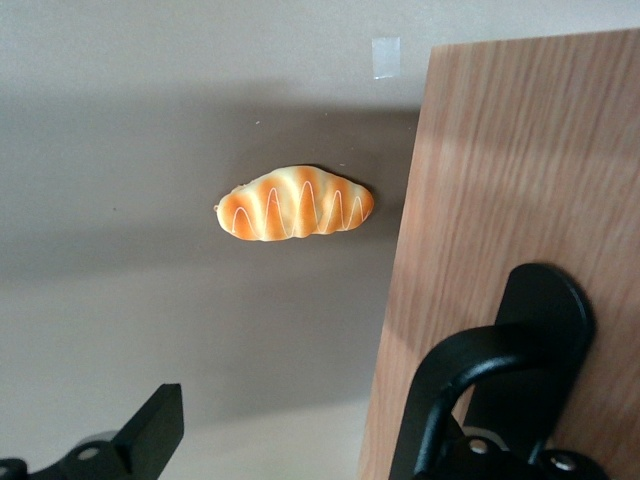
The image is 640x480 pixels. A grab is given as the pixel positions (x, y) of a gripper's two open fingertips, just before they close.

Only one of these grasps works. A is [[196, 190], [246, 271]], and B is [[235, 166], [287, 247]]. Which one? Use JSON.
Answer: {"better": "B", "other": "slips"}

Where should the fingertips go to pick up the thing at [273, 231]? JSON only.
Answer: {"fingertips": [[295, 152], [298, 239]]}

